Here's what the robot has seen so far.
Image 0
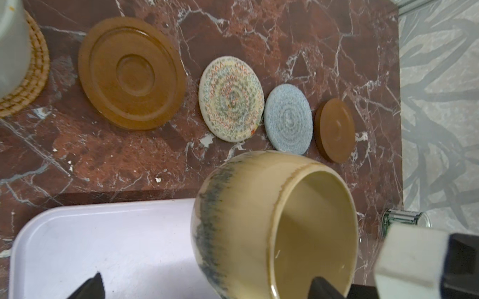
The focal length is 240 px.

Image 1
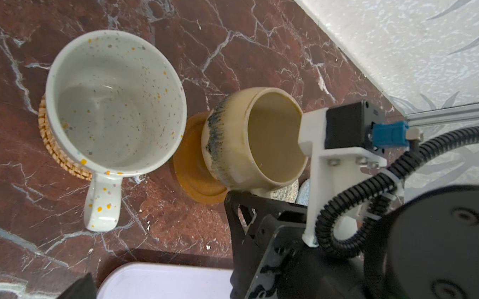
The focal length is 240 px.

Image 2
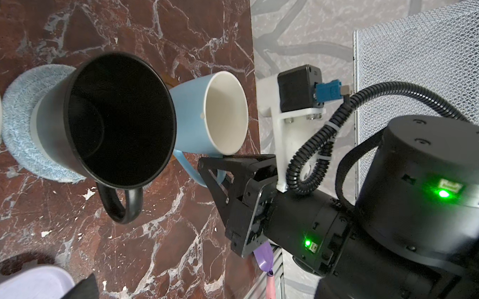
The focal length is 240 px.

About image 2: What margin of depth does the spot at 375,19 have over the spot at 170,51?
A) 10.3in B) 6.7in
B) 6.7in
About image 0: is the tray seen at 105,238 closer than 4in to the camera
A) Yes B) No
B) No
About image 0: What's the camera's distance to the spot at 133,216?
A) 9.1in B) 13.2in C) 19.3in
A) 9.1in
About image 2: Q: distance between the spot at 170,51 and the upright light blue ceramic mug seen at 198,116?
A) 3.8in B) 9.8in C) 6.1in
C) 6.1in
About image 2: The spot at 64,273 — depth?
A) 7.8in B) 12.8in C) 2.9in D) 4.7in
A) 7.8in
